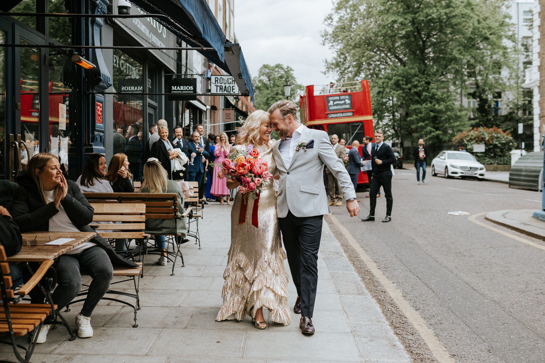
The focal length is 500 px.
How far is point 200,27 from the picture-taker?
5.11 meters

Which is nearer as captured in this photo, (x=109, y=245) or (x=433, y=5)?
(x=109, y=245)

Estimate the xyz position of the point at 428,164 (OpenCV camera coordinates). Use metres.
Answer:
(14.68, -1.62, 46.62)

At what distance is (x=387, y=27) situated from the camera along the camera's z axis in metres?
40.1

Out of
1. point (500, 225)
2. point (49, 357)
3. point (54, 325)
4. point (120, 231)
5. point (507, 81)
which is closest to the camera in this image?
point (49, 357)

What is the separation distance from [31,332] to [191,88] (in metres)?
9.65

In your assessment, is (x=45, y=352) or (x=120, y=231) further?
(x=120, y=231)

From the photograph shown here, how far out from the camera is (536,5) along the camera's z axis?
29.5 meters

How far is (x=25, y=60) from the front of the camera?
7.02 m

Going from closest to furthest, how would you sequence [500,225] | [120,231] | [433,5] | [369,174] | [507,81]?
[120,231], [500,225], [369,174], [433,5], [507,81]

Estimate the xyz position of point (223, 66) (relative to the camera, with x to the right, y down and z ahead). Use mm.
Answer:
(-809, -1910, 8219)

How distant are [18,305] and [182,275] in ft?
9.22

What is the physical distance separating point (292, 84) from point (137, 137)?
57059 millimetres

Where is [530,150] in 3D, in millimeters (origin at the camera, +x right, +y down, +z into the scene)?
(25658, -3048, 49406)

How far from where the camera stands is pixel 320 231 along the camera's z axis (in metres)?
4.24

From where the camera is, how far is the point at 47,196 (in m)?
4.22

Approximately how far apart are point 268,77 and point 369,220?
6116cm

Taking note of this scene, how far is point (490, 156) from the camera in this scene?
36.8 metres

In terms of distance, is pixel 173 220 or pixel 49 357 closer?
pixel 49 357

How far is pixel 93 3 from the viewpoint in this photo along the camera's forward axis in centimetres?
886

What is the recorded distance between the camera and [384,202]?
49.8 ft

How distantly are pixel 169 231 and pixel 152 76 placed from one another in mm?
9968

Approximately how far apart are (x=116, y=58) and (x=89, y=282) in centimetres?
710
